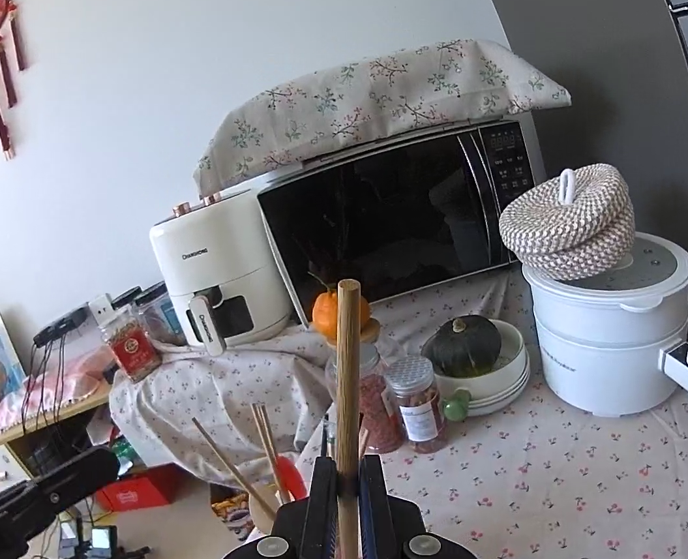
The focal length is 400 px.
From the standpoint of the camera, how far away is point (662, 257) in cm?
38.7

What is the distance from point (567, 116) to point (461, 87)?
12.27 inches

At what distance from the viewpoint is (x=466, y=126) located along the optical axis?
591mm

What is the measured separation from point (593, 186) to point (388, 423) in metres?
0.39

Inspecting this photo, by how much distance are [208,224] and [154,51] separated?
0.57 metres

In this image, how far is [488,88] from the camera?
54.5cm

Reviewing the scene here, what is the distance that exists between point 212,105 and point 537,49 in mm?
738

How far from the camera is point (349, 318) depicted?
127 mm

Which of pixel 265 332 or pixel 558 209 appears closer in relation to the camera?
pixel 558 209

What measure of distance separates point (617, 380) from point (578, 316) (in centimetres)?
9.8

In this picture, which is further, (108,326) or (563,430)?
(108,326)

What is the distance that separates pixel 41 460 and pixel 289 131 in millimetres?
1114

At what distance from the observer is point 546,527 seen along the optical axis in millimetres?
313

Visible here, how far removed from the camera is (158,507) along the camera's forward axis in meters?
0.95

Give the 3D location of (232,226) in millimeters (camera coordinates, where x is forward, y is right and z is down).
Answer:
(719, -203, -103)

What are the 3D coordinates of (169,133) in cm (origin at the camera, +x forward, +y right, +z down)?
(90.2, -43.0, -38.7)

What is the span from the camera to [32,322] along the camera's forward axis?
40.43 inches

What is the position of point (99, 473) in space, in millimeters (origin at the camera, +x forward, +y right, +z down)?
(148, -118, 85)

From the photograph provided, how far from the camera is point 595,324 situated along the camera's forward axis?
0.37 m

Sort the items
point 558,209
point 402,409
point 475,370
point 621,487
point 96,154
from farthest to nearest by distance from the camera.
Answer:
point 96,154 → point 475,370 → point 402,409 → point 558,209 → point 621,487

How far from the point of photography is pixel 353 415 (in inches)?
4.64

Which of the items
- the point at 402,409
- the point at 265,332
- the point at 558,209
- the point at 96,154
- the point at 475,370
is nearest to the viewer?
the point at 558,209
